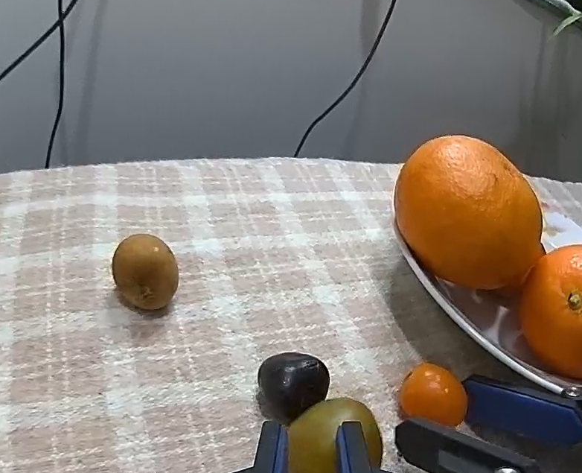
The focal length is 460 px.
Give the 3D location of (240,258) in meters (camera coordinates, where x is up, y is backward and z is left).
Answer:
(-0.010, -0.216, 0.024)

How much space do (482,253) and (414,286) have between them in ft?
0.217

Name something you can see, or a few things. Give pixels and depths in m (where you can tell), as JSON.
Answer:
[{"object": "brown fruit", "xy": [144, 272], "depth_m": 0.168}, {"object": "olive-green round fruit", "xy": [330, 449]}, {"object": "dark fruit", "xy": [293, 376], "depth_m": 0.150}]

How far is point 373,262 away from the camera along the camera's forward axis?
0.786 ft

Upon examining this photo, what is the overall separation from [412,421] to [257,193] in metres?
0.163

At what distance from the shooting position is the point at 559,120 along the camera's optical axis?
0.604 metres

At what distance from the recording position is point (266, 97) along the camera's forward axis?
0.442 m

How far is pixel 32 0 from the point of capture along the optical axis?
294mm

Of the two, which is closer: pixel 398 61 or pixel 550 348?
pixel 550 348

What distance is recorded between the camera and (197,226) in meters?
0.228

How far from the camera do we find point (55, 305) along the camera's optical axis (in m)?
0.168

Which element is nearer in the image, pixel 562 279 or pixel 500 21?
pixel 562 279

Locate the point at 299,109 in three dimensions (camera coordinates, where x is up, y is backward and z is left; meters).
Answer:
(0.133, -0.465, -0.008)

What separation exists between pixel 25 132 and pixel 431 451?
0.409 metres

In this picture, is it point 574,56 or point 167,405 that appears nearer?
point 167,405

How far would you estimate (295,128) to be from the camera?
478 mm

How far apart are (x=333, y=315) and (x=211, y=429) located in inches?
3.16

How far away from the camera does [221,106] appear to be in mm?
431
